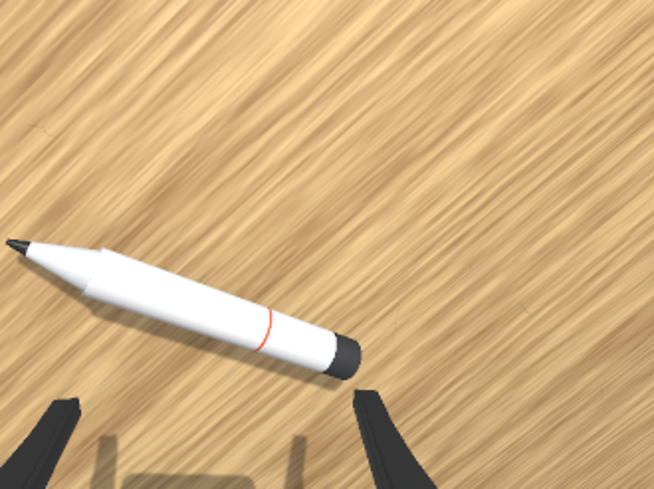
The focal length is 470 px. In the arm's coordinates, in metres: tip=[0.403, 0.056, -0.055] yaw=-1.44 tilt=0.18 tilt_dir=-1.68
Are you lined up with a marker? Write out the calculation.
Marker: pixel (195, 307)
Where the gripper would land: (206, 320)
Error right in the picture: about -0.003 m
Error up in the picture: about 0.004 m
Picture right, in the arm's axes = (cos(yaw), sin(yaw)) = (cos(-1.44), sin(-1.44)) = (0.130, -0.991)
Picture up, in the arm's axes = (-sin(yaw), cos(yaw)) = (0.991, 0.130)
Move = error right * picture right + error up * picture up = -0.003 * (0.130, -0.991) + 0.004 * (0.991, 0.130) = (0.004, 0.003) m
Goal = tip + move = (0.403, 0.056) + (0.004, 0.003) = (0.407, 0.059) m
Distance to move = sqrt(0.004^2 + 0.003^2) = 0.005 m
Lined up (within 0.02 m)? 0.005 < 0.02, so yes
